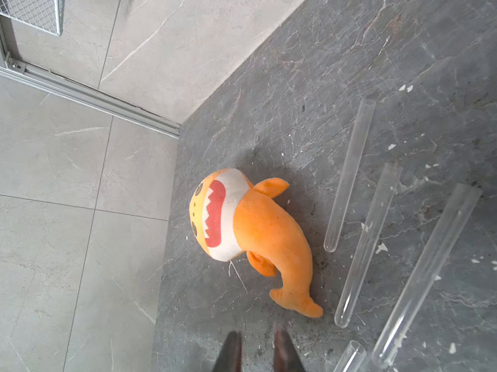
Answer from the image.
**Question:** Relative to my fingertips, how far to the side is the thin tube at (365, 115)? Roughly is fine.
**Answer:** Relative to the jaws, the side-to-side position of the thin tube at (365, 115) is 11 centimeters right.

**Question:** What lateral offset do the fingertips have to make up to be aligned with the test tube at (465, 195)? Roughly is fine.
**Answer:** The off-center distance of the test tube at (465, 195) from the gripper centerline is 15 centimeters right.

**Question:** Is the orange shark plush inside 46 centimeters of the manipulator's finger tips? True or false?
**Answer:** true

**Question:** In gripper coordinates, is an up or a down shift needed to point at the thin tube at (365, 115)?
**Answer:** To aim directly at the thin tube at (365, 115), the end effector must shift, in its own frame, up.

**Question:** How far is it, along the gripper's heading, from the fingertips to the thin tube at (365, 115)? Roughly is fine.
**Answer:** The thin tube at (365, 115) lies ahead of the gripper tips, along the gripper axis, by 21 centimeters.

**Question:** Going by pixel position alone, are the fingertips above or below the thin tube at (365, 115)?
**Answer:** The fingertips appear below the thin tube at (365, 115) in the image.

